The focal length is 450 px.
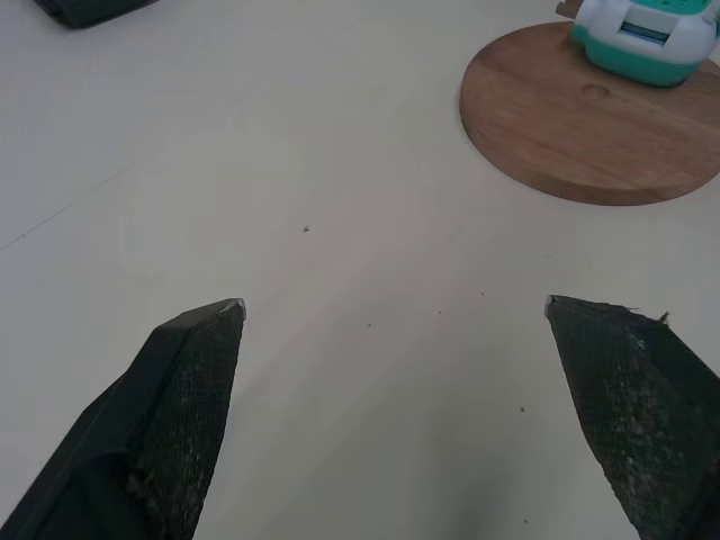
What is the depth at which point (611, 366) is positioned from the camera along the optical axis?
0.078 m

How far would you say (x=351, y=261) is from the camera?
0.644 ft

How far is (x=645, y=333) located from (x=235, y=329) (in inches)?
3.12

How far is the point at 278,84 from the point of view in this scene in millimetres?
279

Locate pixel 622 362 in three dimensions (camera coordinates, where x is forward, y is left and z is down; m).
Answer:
(0.075, -0.045, 0.015)

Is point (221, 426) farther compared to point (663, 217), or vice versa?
point (663, 217)

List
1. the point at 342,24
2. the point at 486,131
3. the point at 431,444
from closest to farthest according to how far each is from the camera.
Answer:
the point at 431,444, the point at 486,131, the point at 342,24

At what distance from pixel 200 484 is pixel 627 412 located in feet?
0.239

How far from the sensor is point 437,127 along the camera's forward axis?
245mm

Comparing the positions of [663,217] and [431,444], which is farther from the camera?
[663,217]

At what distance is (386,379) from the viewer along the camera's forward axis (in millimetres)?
156

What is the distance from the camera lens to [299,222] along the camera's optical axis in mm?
212

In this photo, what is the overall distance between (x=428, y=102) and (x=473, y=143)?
43mm

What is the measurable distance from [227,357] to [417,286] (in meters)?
0.106

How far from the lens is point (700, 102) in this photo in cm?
22.5

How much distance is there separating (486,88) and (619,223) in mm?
103

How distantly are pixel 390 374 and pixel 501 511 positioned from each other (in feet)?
0.192

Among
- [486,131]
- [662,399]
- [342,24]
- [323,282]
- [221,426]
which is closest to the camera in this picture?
[662,399]

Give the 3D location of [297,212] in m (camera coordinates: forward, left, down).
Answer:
(0.216, 0.030, -0.029)

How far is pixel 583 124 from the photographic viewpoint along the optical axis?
22.3 cm

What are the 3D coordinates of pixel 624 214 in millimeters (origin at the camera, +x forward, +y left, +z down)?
(203, -122, -27)

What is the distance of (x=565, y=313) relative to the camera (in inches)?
3.80

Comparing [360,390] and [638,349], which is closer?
[638,349]
